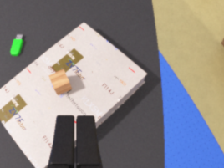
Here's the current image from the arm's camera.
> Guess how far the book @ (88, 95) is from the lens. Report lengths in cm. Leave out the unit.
33.4
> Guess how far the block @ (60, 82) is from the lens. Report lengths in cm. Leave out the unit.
31.7
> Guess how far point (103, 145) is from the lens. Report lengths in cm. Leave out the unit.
33.2
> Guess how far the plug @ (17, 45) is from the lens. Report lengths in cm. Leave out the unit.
39.7
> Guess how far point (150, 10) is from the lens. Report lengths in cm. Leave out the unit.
43.7
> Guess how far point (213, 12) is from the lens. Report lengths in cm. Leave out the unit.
158.1
